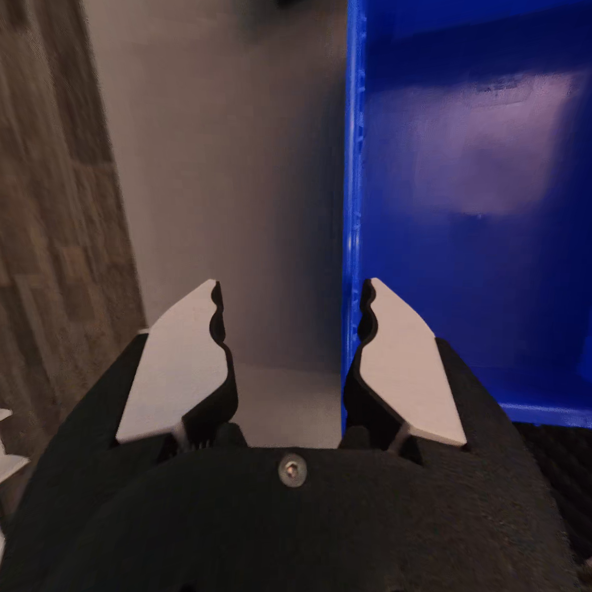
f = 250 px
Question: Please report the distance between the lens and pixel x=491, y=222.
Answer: 198 millimeters

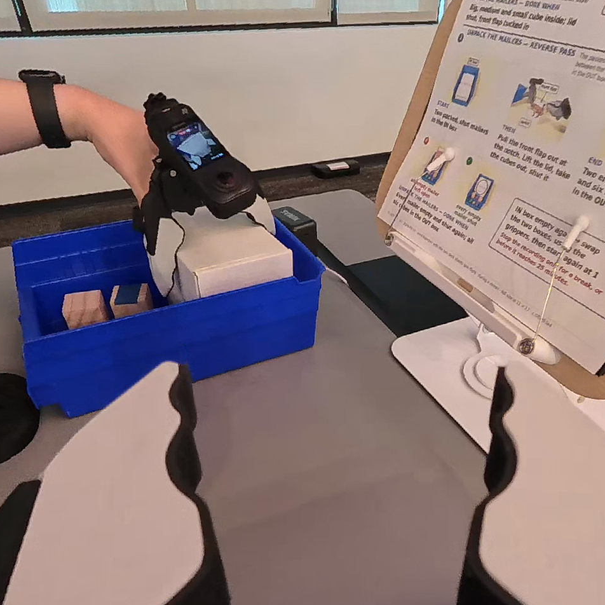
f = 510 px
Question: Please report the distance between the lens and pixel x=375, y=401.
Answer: 509 millimeters

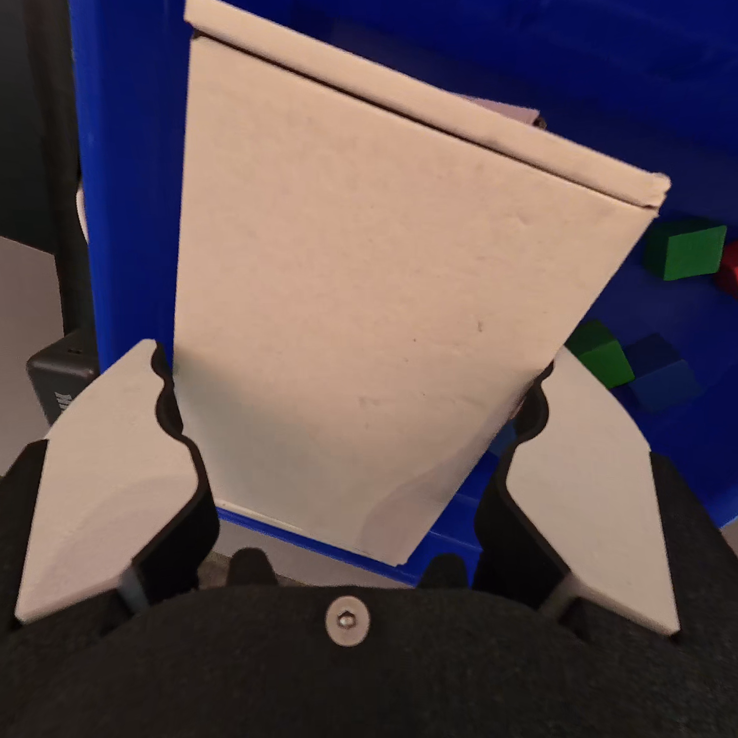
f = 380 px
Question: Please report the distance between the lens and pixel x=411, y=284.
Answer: 96 millimeters

